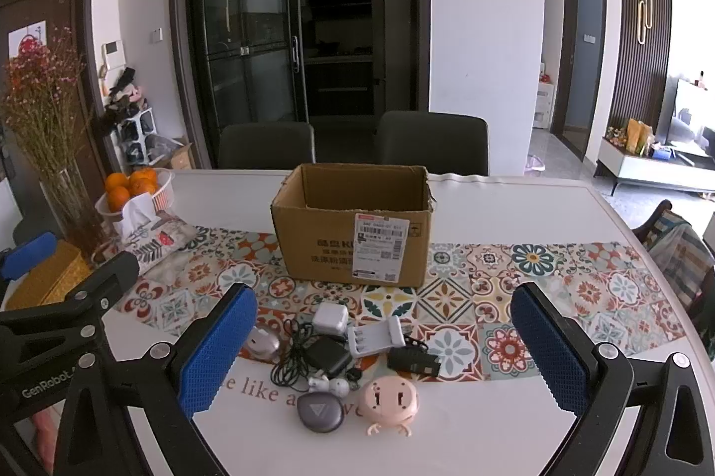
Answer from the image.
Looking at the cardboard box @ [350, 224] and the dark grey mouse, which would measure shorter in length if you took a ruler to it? the dark grey mouse
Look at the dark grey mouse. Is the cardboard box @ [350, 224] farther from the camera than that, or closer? farther
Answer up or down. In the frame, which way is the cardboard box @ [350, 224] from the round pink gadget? up
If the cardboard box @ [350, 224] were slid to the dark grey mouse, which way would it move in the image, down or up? down
